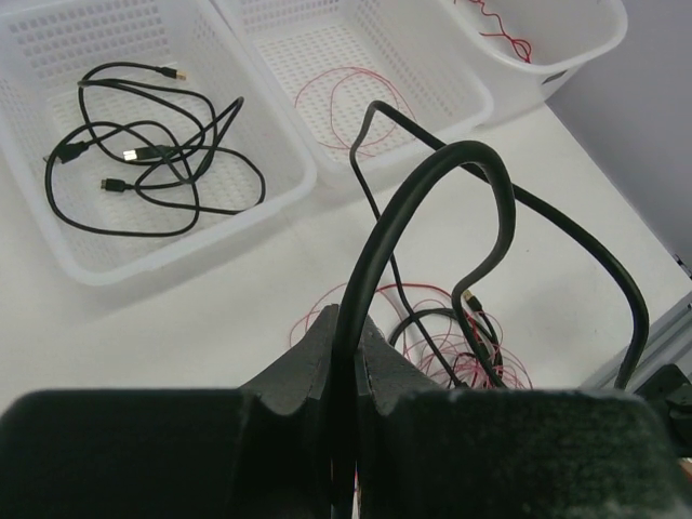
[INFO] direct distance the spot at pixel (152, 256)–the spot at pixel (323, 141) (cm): 30.4
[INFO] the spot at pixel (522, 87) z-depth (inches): 22.8
